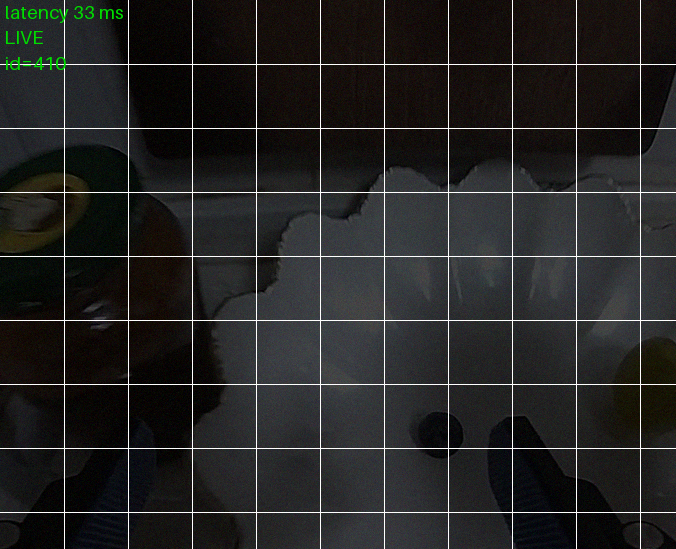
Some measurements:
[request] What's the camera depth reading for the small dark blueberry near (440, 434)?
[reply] 253mm
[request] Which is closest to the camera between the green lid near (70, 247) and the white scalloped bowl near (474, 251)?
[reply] the green lid
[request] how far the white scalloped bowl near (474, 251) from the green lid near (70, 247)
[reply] 221mm
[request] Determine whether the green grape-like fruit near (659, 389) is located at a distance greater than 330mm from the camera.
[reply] no
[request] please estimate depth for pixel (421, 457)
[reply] 258mm
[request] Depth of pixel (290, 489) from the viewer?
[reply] 233mm
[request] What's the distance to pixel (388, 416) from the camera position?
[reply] 274mm
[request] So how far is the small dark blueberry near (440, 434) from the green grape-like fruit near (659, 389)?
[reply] 109mm
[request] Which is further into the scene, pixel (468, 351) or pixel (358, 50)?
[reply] pixel (468, 351)
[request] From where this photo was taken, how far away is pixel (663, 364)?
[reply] 233mm
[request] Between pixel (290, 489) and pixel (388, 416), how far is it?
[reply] 66mm
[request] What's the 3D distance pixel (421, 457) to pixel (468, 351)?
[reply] 68mm
